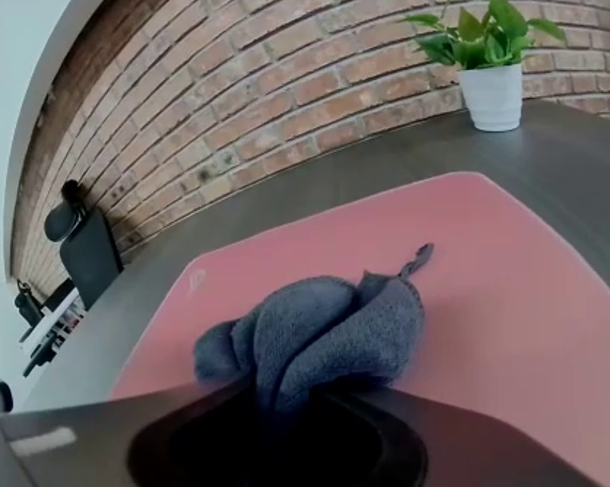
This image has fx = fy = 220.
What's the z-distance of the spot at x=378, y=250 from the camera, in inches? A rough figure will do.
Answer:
7
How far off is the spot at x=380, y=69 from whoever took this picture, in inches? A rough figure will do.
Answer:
16
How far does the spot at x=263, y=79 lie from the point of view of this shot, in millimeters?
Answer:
432
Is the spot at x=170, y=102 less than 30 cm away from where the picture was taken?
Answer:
no
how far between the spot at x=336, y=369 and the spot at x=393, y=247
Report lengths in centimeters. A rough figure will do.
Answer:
12
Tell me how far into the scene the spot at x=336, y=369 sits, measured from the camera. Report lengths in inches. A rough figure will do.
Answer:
3
